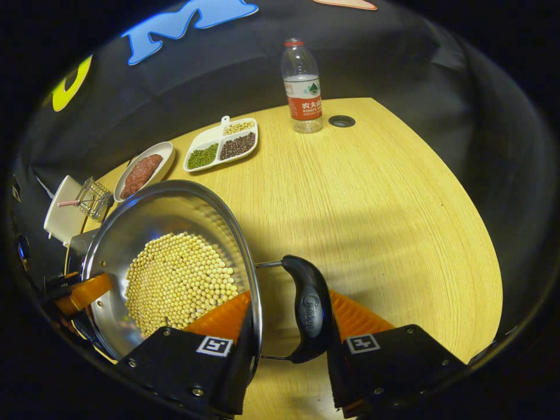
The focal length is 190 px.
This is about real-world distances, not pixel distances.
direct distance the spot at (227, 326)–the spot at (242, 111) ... 517 mm
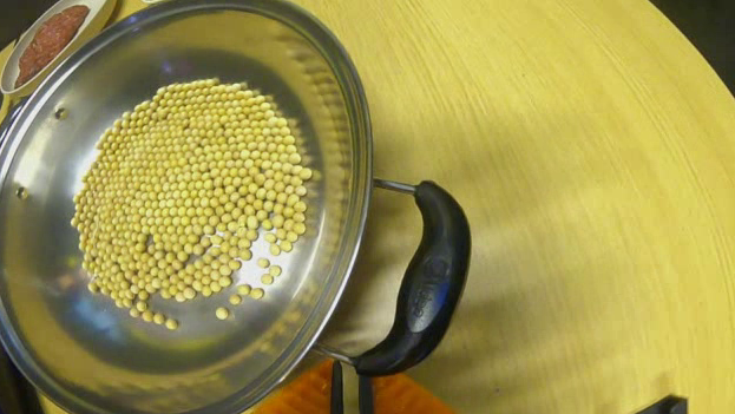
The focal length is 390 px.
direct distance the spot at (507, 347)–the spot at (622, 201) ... 116 mm
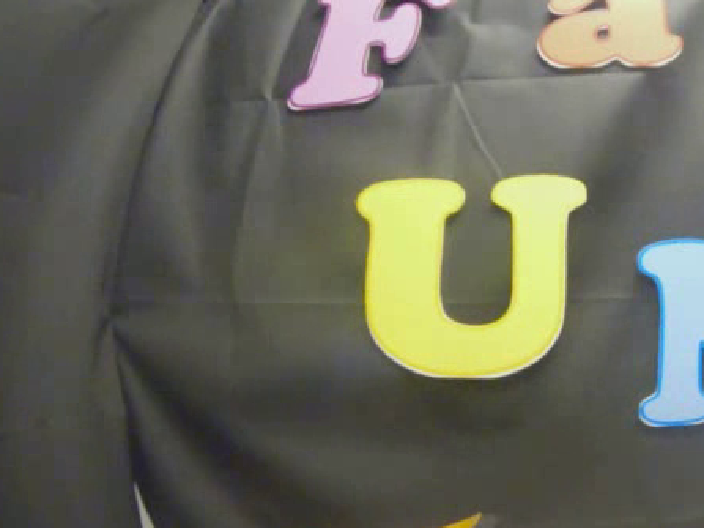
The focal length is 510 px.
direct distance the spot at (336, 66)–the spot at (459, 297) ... 606 mm
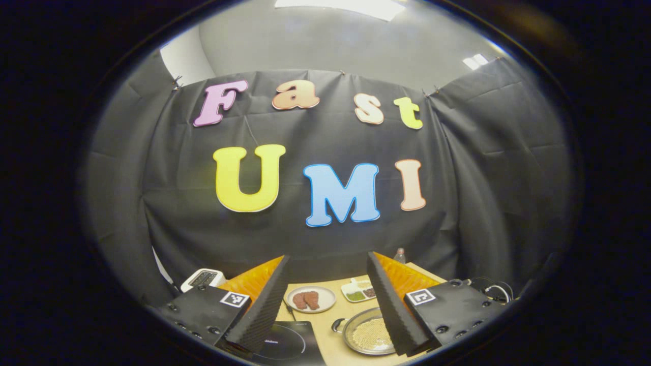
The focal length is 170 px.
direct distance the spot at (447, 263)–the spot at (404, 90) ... 1582 mm
